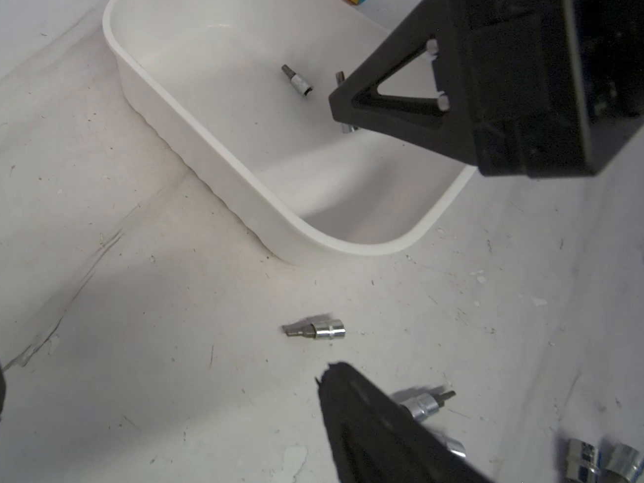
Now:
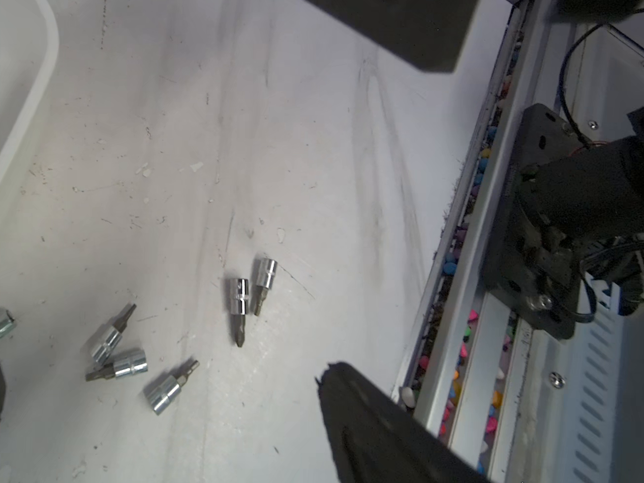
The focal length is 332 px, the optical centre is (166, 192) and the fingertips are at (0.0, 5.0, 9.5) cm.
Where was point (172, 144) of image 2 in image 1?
[514, 268]
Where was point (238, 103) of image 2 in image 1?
[600, 264]
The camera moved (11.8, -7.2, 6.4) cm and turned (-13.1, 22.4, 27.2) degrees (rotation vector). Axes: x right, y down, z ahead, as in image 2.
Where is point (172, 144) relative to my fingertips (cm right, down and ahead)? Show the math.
Match in image 1: (514, 268)
Lens distortion: small
Corrected for the turn = (514, 268) rotated by (13.1, -22.4, -27.2) degrees = (302, 81)
Disparity in x = 302 − 172 = 130 px
Pixels from centre = 302 − 166 = 136 px
Depth = (focal length × move right − pixels from centre × move ahead) / disparity = (332 × 11.8 − 136 × 6.4) / 130 = (3917.6 − 870.4) / 130 = 3047.2 / 130 = 23.4 cm
Right of the camera ≈ 0.5 cm
Down from the camera ≈ -3.2 cm
Offset = (right, down, depth) − fingertips = (0.5, -3.2, 23.4) − (0.0, 5.0, 9.5) = (0.5, -8.2, 13.9) cm
Between the fingers? no
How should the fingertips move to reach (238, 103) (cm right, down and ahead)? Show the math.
Match in image 1: (600, 264)
Lens distortion: small
Corrected for the turn = (600, 264) rotated by (13.1, -22.4, -27.2) degrees = (345, 55)
Disparity in x = 345 − 238 = 107 px
Pixels from centre = 345 − 166 = 179 px
Depth = (focal length × move right − pixels from centre × move ahead) / disparity = (332 × 11.8 − 179 × 6.4) / 107 = (3917.6 − 1145.6) / 107 = 2772 / 107 = 25.9 cm
Right of the camera ≈ 5.7 cm
Down from the camera ≈ -6.6 cm
Offset = (right, down, depth) − fingertips = (5.7, -6.6, 25.9) − (0.0, 5.0, 9.5) = (5.7, -11.6, 16.4) cm
Between the fingers? no
